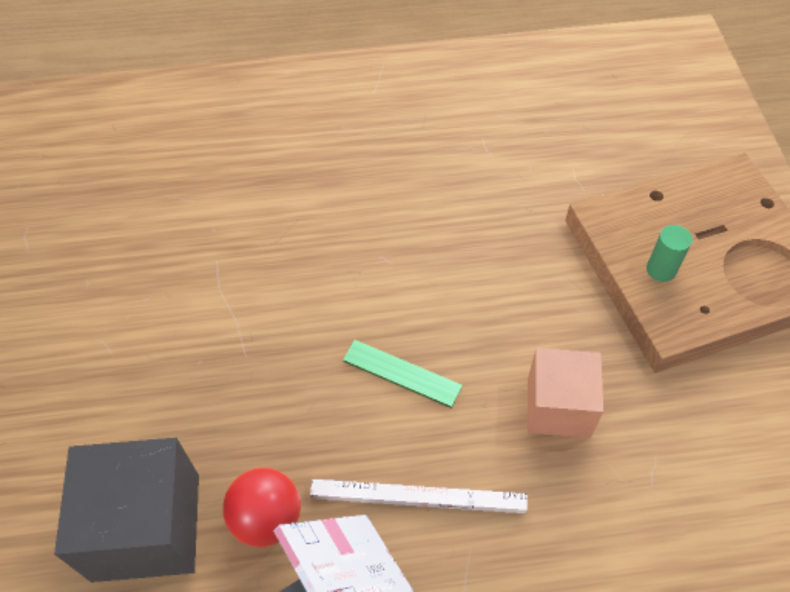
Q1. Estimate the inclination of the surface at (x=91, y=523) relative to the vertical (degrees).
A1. 90

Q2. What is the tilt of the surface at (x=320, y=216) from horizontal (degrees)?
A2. 0

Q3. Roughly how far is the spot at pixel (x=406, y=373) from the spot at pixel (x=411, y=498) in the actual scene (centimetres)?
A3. 8

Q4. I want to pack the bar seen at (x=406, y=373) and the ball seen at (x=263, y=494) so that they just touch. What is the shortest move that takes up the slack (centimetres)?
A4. 9

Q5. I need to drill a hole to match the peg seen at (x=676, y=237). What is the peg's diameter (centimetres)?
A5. 2

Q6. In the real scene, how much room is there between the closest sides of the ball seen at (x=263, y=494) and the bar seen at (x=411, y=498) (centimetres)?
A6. 1

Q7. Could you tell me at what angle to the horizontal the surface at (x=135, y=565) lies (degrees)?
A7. 90

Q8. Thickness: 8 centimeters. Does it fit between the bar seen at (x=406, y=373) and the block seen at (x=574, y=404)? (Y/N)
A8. N

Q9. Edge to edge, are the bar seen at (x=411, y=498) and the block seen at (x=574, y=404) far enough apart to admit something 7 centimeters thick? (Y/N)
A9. N

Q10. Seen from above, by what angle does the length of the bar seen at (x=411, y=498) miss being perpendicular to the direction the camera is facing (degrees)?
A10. 4

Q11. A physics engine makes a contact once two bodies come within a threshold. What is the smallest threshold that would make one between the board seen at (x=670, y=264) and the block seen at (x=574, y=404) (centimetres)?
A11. 4

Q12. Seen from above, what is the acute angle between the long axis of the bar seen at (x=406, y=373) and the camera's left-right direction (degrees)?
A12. 26

